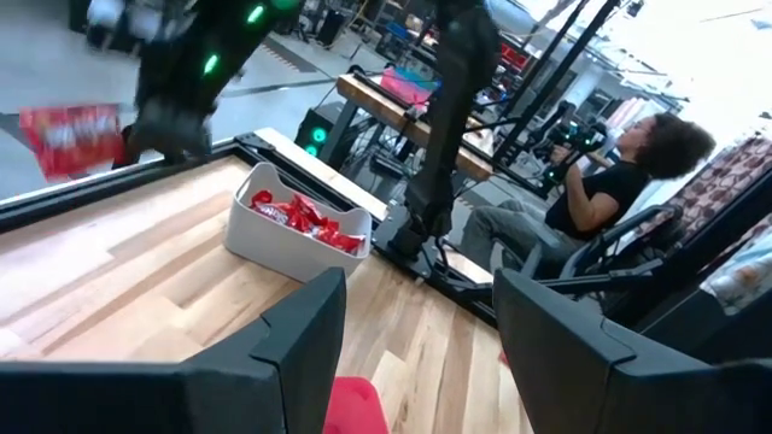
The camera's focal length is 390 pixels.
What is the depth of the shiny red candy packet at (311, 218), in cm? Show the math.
Actual size ≈ 17.0 cm
Opposite edges: (256, 194), (363, 241)
Size in the image = √((363 - 256)² + (241 - 194)²) = 117 px
Distance from the camera = focal length · actual size / size in the image = 390 · 17.0 / 117 = 56.7 cm
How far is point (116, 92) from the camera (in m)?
2.270
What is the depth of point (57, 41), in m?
2.367
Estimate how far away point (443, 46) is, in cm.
48.4
